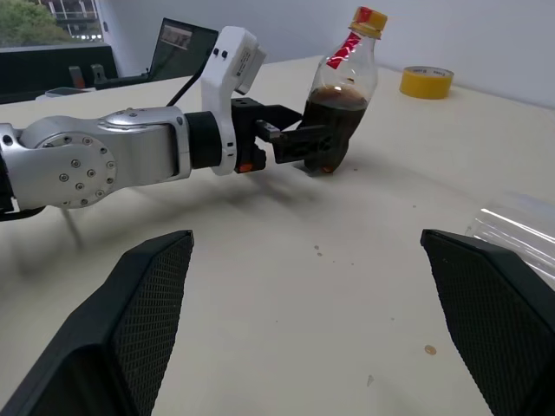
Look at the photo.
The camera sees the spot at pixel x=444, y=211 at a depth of 0.315 meters.
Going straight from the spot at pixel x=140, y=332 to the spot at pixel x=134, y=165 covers 0.214 meters.
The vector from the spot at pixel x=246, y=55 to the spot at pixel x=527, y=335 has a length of 0.259 meters.
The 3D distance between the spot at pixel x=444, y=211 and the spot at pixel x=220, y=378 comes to 0.245 meters.
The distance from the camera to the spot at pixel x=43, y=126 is 0.224 meters.
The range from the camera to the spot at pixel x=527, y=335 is 0.062 meters.
